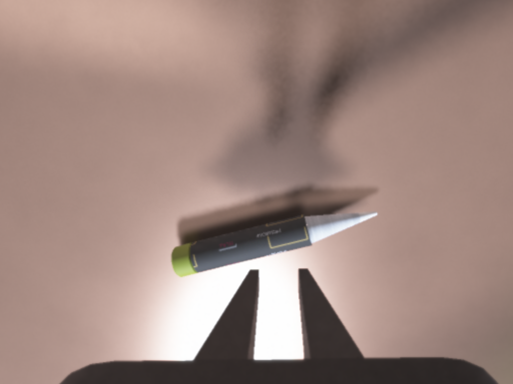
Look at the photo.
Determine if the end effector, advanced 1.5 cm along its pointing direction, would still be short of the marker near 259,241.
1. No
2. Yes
2.
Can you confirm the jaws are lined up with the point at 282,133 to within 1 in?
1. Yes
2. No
2.
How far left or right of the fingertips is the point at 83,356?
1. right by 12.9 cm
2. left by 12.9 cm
2.
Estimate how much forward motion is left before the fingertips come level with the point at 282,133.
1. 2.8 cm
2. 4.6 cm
2.
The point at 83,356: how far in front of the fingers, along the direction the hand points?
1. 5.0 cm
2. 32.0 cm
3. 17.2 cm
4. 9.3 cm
1.
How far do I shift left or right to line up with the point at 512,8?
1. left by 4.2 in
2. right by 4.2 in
2.
